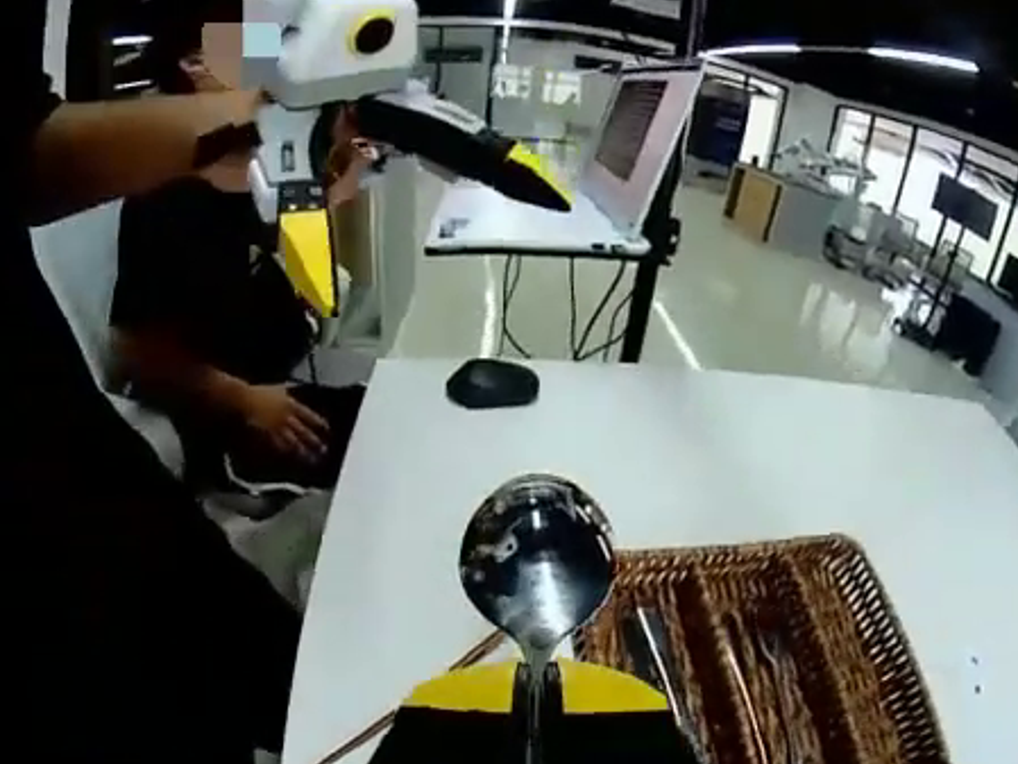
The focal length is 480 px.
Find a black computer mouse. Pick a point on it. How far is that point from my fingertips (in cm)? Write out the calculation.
Where the fingertips would meet: pixel (568, 642), depth ≈ 12.8 cm
Black computer mouse: pixel (493, 384), depth ≈ 50.9 cm
Forward = object depth - fingertip depth = 50.9 - 12.8 = 38.1 cm
Right of the fingertips ≈ -4.9 cm
Down from the fingertips ≈ -12.2 cm
Straight-line distance = √(forward² + right² + down²) = √(38.1² + (-4.9)² + (-12.2)²) = 40.3 cm
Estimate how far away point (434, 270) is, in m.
2.76
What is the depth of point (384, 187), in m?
1.65
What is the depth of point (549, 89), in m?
5.18
